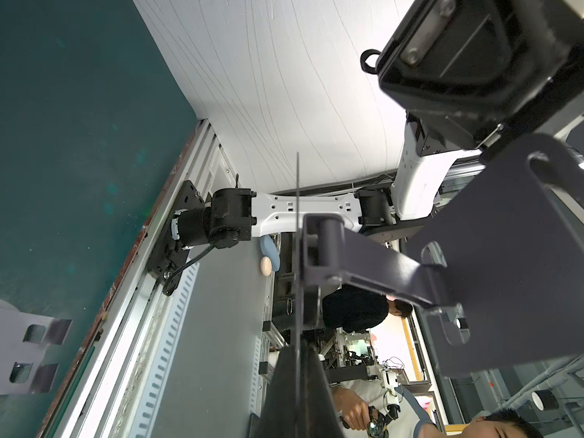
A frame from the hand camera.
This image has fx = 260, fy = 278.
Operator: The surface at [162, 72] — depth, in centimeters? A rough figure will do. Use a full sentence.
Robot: From the lens, the surface at [162, 72] is about 52 cm away.
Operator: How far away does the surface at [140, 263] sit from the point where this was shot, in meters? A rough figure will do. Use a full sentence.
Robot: Relative to the camera, the surface at [140, 263] sits at a depth of 0.40 m.
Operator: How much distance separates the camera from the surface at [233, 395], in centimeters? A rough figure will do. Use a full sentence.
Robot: The surface at [233, 395] lies at roughly 60 cm from the camera.
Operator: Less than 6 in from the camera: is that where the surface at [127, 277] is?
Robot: no
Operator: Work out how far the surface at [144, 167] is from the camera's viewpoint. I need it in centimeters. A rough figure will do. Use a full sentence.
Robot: The range from the camera to the surface at [144, 167] is 44 cm.
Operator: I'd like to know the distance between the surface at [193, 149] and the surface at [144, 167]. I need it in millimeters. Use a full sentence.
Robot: The actual distance between the surface at [193, 149] and the surface at [144, 167] is close to 163 mm.
